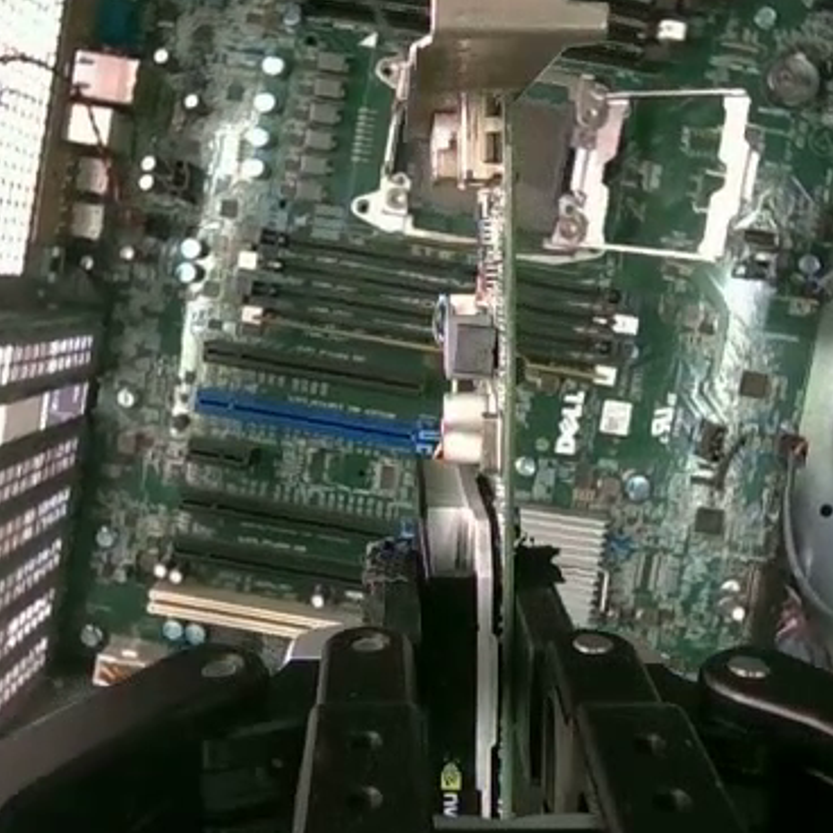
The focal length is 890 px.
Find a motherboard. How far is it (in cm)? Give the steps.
Pixel: (284, 250)
Opposite edges: (87, 272), (807, 373)
Span in pixels = √((807 - 87)² + (373 - 272)²) = 727 px
Physical span ≈ 29.2 cm
Distance from the camera = focal length × physical span / span in pixels = 890 × 29.2 / 727 = 35.7 cm
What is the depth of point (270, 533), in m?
0.361
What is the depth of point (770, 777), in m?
0.096
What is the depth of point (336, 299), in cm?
35.6
